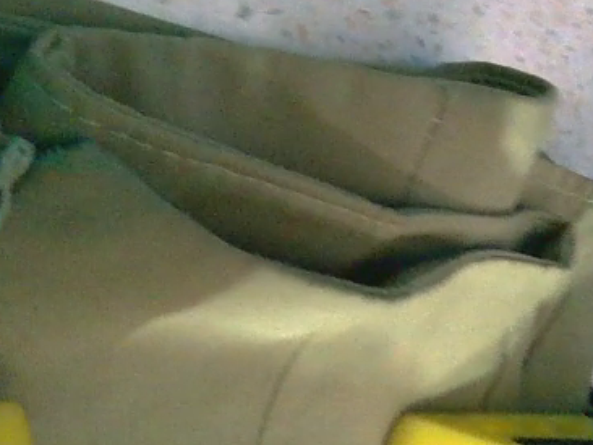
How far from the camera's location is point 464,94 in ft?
0.429

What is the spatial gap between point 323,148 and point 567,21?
11.4 cm

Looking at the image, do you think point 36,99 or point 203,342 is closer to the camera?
point 36,99

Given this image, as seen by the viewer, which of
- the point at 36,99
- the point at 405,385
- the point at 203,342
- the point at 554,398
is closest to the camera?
the point at 36,99

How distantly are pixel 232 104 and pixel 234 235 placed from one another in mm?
24

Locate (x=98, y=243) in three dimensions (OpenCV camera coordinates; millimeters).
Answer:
(-29, 3, 95)

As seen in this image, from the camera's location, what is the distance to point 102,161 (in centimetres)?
9.0

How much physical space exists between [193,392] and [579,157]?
172 millimetres

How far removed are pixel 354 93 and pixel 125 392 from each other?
0.070 metres

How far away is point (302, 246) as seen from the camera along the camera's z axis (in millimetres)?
123

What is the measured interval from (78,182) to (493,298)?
0.112 meters

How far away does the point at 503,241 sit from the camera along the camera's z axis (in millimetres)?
158

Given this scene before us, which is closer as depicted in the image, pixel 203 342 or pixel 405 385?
pixel 203 342

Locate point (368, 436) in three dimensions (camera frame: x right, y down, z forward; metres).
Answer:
(0.021, 0.060, 0.178)

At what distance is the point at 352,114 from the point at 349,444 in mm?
96

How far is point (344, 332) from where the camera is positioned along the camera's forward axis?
141mm

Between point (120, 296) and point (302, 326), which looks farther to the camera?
point (302, 326)

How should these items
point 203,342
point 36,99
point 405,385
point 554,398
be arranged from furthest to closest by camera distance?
1. point 554,398
2. point 405,385
3. point 203,342
4. point 36,99

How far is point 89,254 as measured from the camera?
0.311 feet

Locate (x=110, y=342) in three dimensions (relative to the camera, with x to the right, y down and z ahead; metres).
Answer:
(-0.030, 0.020, 0.106)

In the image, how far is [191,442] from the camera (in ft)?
0.434

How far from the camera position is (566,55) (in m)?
0.197

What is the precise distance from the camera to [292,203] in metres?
0.114
